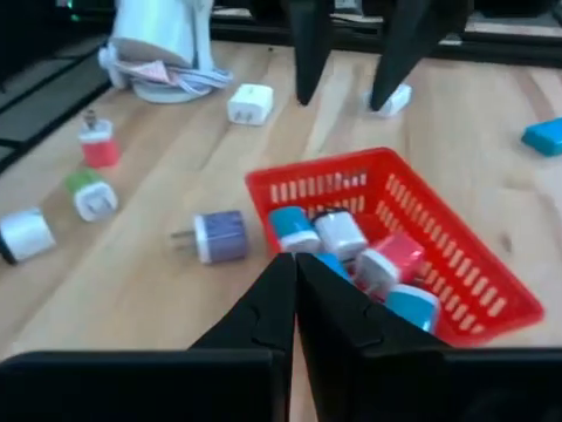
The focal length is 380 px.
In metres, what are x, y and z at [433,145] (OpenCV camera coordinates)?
(0.155, -0.066, 0.392)

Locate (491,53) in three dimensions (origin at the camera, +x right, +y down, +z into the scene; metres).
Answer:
(0.296, -0.222, 0.543)

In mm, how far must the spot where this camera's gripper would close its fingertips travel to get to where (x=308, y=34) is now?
170

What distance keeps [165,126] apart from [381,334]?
40.1 centimetres

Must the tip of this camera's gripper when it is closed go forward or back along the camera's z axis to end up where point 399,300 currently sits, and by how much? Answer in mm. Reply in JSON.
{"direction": "forward", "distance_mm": 110}

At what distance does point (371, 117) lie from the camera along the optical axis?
0.435m

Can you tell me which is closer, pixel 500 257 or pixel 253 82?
pixel 500 257

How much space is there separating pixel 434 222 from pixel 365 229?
0.065m

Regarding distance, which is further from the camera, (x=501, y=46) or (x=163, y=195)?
(x=501, y=46)

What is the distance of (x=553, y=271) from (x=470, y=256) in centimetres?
10.9

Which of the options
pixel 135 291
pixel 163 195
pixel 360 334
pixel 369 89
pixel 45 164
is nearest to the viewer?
pixel 360 334

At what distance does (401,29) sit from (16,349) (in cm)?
29.0

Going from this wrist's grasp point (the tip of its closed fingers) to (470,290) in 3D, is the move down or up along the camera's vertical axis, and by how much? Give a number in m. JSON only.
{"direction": "down", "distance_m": 0.027}

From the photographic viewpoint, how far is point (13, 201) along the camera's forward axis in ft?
1.066

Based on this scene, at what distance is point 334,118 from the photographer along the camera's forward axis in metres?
0.433

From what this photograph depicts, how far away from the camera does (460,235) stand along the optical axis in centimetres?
22.1

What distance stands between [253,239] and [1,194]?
237 mm

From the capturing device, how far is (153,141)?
0.397 meters

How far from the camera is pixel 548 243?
295 millimetres

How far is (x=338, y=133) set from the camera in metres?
0.410

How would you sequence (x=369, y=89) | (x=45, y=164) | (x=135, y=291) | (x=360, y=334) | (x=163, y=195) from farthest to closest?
(x=369, y=89) → (x=45, y=164) → (x=163, y=195) → (x=135, y=291) → (x=360, y=334)

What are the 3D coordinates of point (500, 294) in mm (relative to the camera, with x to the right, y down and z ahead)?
(111, 43, 197)

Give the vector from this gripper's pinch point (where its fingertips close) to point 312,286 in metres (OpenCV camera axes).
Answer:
(0.000, -0.001, -0.027)

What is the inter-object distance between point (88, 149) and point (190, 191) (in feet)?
0.353

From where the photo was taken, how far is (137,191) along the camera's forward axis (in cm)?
33.7

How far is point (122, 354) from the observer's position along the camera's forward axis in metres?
0.038
